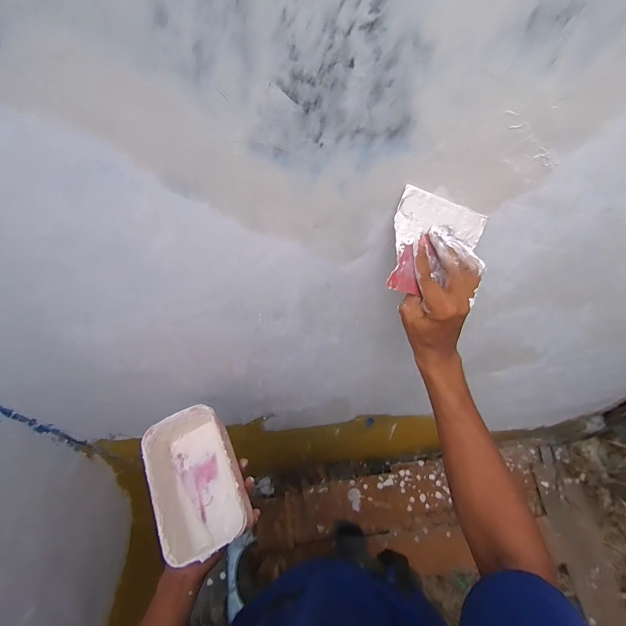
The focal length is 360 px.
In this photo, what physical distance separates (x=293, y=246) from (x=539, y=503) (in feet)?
5.462

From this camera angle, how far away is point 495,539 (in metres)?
0.356

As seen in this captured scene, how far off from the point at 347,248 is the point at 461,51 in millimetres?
216

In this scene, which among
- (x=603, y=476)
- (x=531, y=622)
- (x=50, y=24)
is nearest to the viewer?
(x=50, y=24)

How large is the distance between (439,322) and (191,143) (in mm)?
296

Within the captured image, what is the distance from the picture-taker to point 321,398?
2.776 ft

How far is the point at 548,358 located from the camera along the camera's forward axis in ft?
2.713

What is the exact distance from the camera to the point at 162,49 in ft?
0.803

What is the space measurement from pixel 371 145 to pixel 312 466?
1367 millimetres

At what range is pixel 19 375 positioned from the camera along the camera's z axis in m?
0.641

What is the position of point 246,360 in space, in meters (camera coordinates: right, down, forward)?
(-0.120, 0.086, 0.649)

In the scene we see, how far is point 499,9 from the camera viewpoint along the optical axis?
25.3 cm

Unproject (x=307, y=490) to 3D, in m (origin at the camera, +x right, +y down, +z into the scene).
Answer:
(-0.023, 0.699, 1.420)

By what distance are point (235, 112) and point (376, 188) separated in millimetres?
154

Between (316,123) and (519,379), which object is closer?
(316,123)

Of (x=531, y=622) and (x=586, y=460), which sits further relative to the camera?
(x=586, y=460)

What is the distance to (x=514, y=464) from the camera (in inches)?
62.57

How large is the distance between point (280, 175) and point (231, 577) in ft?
4.801

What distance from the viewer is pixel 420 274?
0.390 meters

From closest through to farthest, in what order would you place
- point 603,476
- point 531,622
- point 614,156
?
point 531,622
point 614,156
point 603,476

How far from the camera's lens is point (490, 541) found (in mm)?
358

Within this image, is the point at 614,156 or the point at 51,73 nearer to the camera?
the point at 51,73

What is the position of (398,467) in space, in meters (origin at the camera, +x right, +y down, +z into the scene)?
(0.363, 0.660, 1.541)
